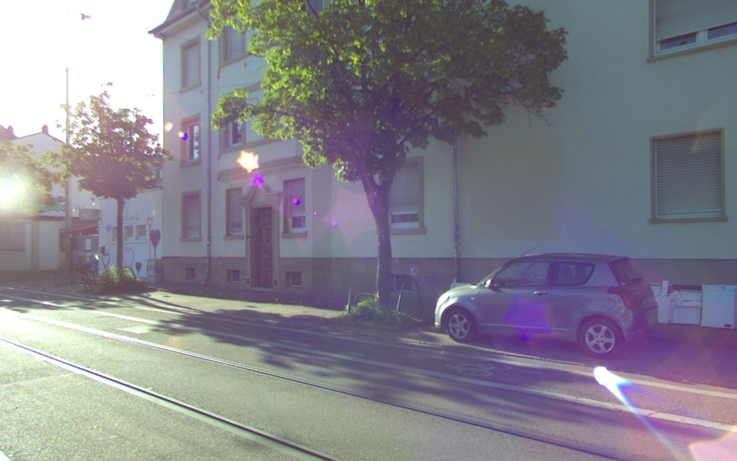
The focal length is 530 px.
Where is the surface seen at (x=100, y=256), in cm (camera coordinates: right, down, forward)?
(-1419, 134, 2820)

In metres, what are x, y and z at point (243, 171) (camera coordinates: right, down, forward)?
(-4.37, -2.02, 18.68)

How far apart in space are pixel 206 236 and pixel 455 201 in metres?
12.1

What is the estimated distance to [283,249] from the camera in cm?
1771

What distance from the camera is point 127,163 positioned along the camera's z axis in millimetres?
20459

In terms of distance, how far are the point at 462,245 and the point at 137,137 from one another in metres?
13.4

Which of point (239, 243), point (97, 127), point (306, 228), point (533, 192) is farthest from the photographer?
point (97, 127)

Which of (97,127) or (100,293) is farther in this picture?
(100,293)

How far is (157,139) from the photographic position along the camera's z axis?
21.6m

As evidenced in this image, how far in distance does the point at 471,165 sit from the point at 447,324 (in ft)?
16.8

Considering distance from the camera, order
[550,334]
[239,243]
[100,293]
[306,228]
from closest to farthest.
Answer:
[550,334], [306,228], [239,243], [100,293]

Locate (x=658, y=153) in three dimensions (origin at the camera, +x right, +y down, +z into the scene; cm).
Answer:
(581, -149, 1062)

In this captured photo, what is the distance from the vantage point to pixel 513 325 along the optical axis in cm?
859

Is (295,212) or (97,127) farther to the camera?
(97,127)

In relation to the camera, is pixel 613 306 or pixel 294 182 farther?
pixel 294 182

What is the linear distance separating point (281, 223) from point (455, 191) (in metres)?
6.82

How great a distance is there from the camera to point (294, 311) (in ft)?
48.2

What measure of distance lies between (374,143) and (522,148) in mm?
3999

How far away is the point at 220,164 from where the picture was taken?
20112 millimetres

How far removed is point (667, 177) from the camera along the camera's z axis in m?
10.5

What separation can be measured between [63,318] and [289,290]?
6.65 m

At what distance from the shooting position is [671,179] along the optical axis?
10499mm

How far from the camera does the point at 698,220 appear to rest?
10.2 metres
